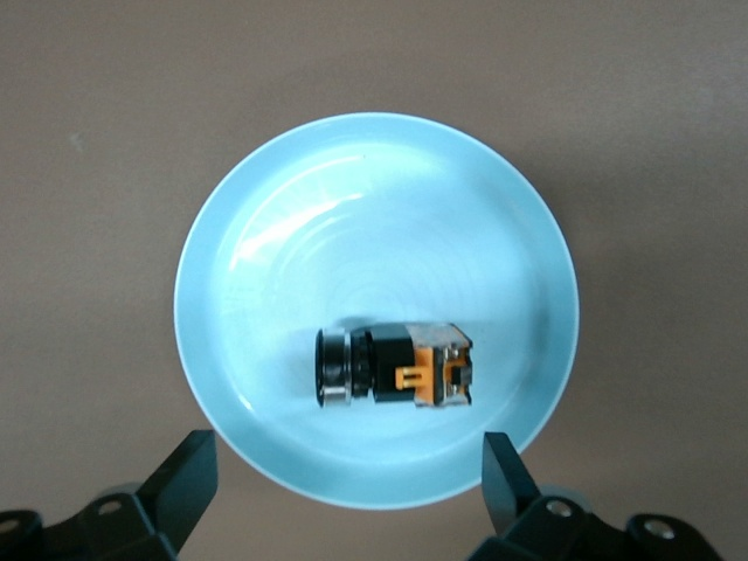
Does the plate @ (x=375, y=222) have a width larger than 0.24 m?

No

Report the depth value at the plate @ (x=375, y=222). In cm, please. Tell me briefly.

In this image, the depth of the plate @ (x=375, y=222) is roughly 21 cm.

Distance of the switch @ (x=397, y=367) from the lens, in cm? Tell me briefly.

Measured from the camera, the switch @ (x=397, y=367) is 19 cm away.

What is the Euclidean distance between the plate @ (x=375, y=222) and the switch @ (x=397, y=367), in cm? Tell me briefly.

A string stretched from the plate @ (x=375, y=222) to the switch @ (x=397, y=367) would measure 7 cm.

